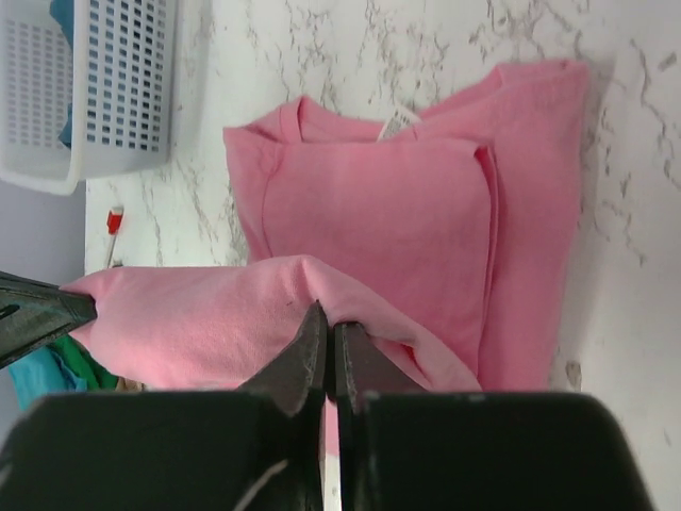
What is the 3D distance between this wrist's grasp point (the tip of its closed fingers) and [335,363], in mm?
52

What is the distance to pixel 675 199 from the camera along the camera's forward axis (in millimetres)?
173

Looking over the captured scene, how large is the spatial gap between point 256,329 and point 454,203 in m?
0.13

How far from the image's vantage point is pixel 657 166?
17.7cm

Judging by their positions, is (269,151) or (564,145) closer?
(564,145)

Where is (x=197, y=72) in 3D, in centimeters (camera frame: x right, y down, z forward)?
(-14.4, -18.7, 42.1)

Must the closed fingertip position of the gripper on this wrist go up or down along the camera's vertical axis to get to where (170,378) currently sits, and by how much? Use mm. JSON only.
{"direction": "down", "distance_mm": 34}

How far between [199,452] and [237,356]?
5.57 inches

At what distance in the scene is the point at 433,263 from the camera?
235mm

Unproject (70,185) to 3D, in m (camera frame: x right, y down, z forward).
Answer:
(-0.243, -0.064, 0.374)

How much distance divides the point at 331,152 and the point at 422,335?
178 mm

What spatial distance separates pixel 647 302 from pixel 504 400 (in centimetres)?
19.2

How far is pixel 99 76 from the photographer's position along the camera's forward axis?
0.37 metres

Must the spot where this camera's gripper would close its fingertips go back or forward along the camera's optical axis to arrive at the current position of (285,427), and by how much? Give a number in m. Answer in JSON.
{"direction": "back", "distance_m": 0.106}

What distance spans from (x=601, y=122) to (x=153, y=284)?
0.764 feet

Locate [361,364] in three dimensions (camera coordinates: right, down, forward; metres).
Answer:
(0.005, 0.024, 0.091)

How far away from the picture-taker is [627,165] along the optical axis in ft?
0.60

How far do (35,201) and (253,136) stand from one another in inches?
19.89

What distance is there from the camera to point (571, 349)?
201 millimetres

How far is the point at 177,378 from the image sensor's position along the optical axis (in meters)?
0.18

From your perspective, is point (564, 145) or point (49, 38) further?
point (49, 38)

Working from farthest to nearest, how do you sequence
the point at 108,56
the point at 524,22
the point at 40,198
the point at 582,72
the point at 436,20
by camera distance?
the point at 40,198
the point at 108,56
the point at 436,20
the point at 524,22
the point at 582,72

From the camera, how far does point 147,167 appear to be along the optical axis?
446 mm

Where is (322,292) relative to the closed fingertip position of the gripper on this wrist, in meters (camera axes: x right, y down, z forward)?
(-0.003, -0.009, -0.007)

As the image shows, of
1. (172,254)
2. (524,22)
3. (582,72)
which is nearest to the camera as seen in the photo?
(582,72)

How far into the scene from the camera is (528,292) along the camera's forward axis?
20.6cm
